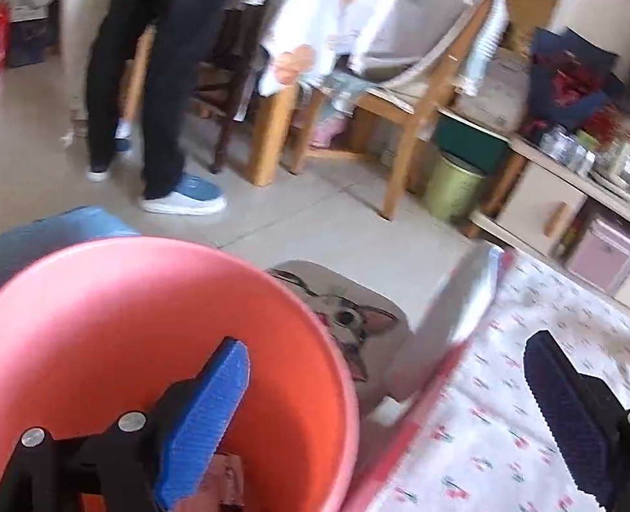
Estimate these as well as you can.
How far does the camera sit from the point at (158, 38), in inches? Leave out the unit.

32.1

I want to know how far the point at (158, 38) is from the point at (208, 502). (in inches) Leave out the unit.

37.8

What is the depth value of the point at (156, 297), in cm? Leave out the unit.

26.2

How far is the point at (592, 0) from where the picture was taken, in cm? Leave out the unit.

105.4

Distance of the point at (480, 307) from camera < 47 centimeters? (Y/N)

Y

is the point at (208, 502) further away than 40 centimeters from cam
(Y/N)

N

